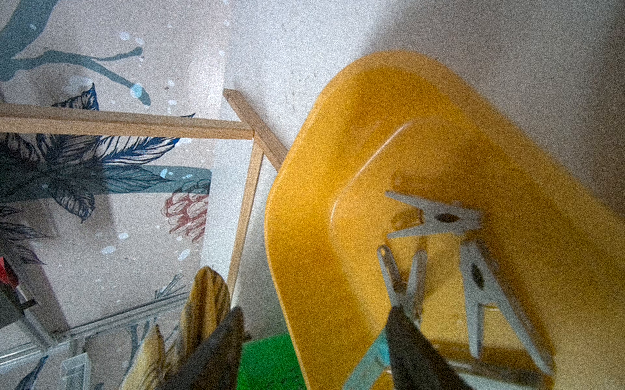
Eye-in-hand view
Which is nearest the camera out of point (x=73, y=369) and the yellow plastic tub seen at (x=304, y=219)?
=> The yellow plastic tub seen at (x=304, y=219)
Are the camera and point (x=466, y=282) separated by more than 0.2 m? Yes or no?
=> No
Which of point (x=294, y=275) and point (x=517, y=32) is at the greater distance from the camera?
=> Point (x=294, y=275)
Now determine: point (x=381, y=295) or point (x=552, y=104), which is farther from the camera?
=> Point (x=381, y=295)
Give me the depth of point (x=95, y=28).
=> 0.352 m
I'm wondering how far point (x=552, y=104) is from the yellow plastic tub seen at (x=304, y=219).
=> 0.155 m
